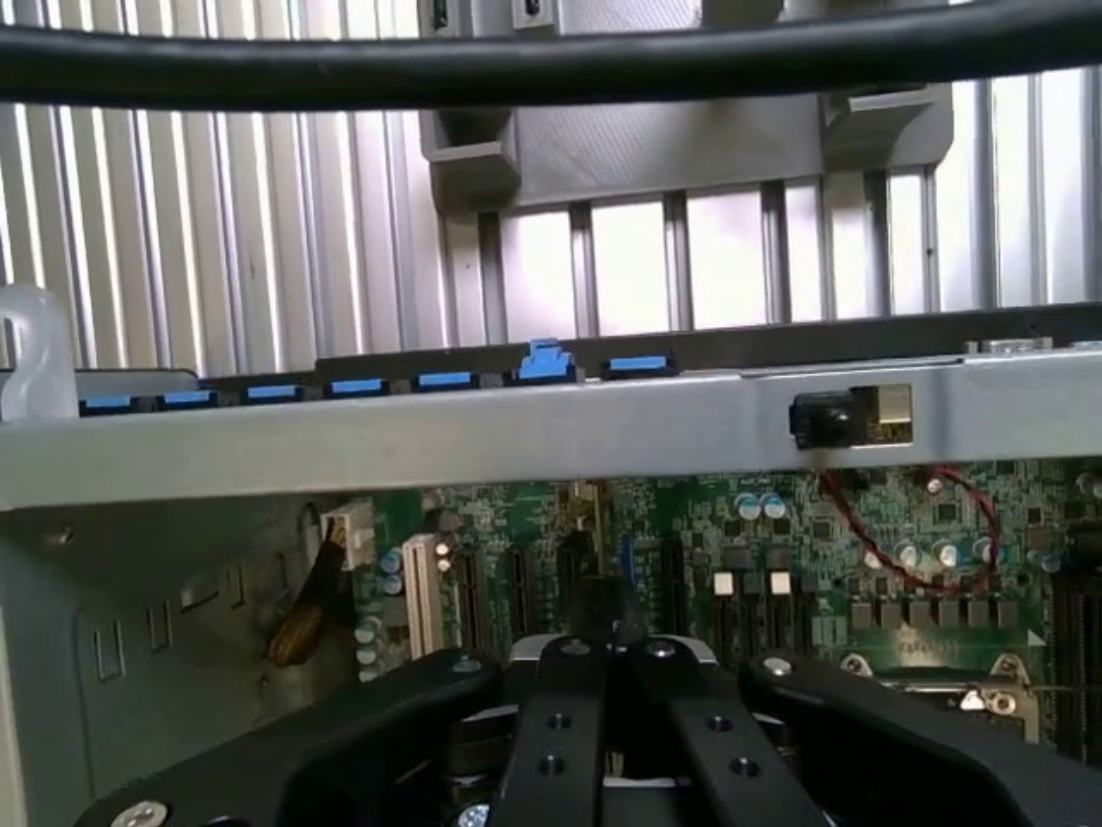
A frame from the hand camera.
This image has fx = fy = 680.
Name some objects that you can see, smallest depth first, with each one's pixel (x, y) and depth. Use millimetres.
1. black intrusion switch: [818, 421]; 113 mm
2. blue plastic clip: [646, 362]; 139 mm
3. blue plastic clip: [441, 379]; 146 mm
4. blue plastic clip: [362, 386]; 149 mm
5. blue plastic clip: [288, 391]; 150 mm
6. blue plastic clip: [195, 397]; 153 mm
7. blue plastic clip: [546, 359]; 154 mm
8. blue plastic clip: [117, 402]; 155 mm
9. gray plastic bracket: [505, 159]; 253 mm
10. green circuit board: [742, 565]; 260 mm

